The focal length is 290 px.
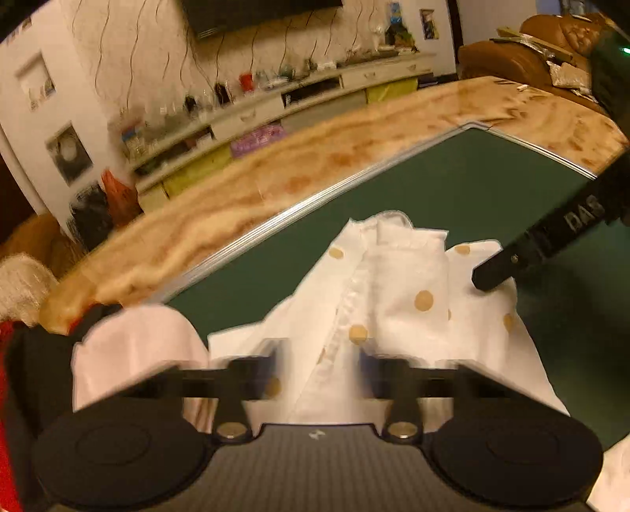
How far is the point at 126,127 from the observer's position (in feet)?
4.163

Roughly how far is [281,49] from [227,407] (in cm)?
216.5

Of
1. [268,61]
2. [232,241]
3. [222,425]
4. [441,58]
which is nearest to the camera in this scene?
[222,425]

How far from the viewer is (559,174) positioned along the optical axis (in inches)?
11.40

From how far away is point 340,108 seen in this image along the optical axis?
5.727 feet

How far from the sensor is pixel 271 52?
1.549 metres

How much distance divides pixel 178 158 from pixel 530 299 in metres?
1.737

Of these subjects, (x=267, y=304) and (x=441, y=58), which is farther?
(x=441, y=58)

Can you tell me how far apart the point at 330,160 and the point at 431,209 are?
21.2 cm

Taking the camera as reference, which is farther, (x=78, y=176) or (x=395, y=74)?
(x=395, y=74)

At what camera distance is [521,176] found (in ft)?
0.993

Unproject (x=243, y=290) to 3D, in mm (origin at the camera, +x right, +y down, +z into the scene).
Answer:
(-74, 20, 281)

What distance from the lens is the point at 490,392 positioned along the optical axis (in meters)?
0.068

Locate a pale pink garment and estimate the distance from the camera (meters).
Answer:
(134, 338), 0.180 meters

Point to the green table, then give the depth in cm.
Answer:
[492,176], 31.3 cm

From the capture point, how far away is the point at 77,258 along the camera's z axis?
1014mm

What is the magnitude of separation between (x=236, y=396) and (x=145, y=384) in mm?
31

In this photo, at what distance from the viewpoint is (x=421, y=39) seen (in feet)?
6.265

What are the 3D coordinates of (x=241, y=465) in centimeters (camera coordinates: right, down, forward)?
(-1.5, 3.7, 4.4)
